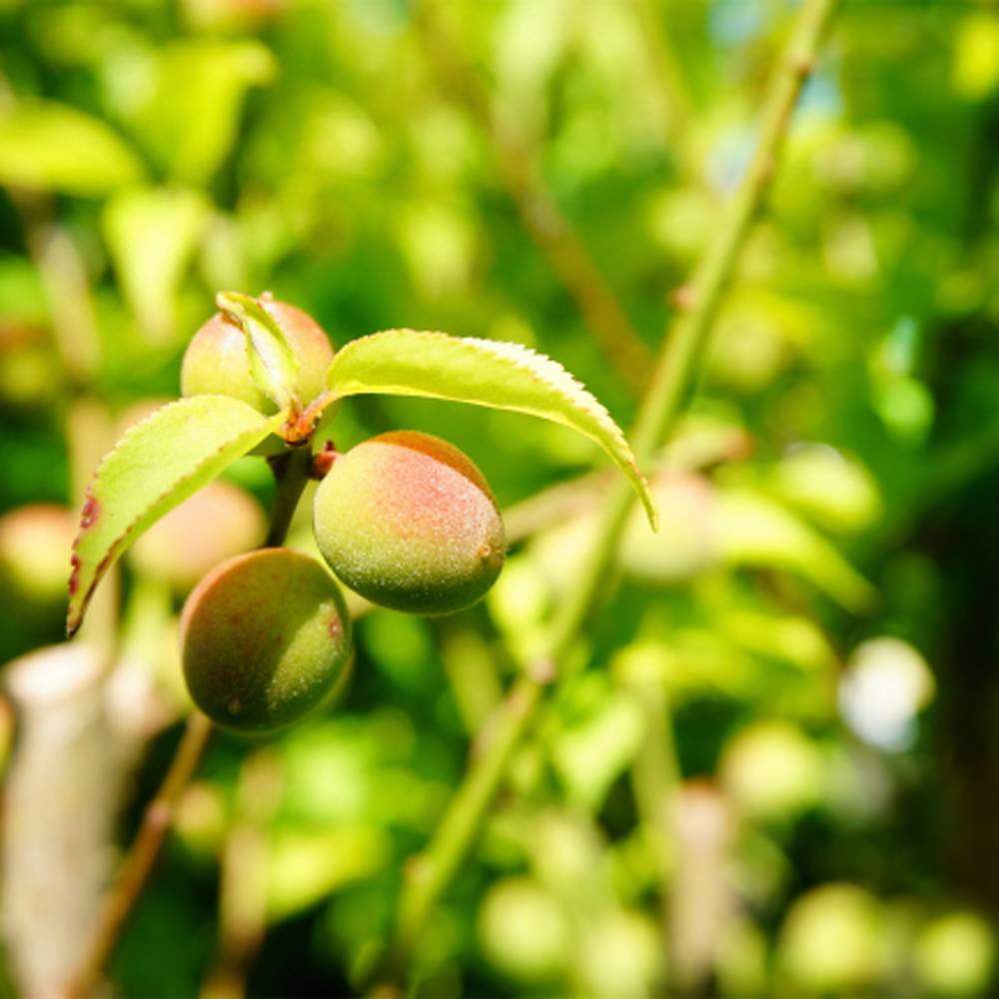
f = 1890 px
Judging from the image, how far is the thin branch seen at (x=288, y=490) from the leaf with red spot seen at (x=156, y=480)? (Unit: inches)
1 inch.
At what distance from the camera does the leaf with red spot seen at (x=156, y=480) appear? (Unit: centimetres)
24 centimetres.
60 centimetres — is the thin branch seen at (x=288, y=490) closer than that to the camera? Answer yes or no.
Yes.
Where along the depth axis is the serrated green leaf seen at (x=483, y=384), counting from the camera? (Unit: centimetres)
24 centimetres.
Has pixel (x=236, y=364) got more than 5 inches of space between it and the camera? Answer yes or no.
Yes.
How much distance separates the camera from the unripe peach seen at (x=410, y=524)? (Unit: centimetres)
24 centimetres.
